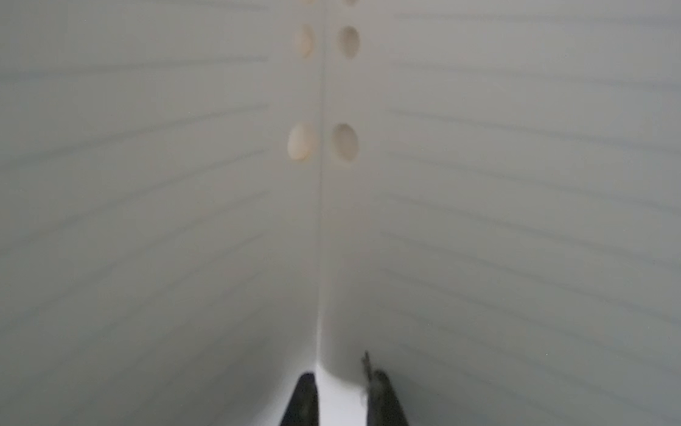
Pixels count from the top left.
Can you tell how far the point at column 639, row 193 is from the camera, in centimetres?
About 6.3 cm from the camera.
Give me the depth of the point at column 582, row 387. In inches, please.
Somewhere near 3.1 in.
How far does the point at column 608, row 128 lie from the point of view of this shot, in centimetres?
6.2 cm or so.
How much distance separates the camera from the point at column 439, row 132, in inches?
Approximately 3.0 in.
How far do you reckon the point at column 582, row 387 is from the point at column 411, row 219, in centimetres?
approx 4.1 cm
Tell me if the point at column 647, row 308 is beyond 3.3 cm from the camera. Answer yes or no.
Yes
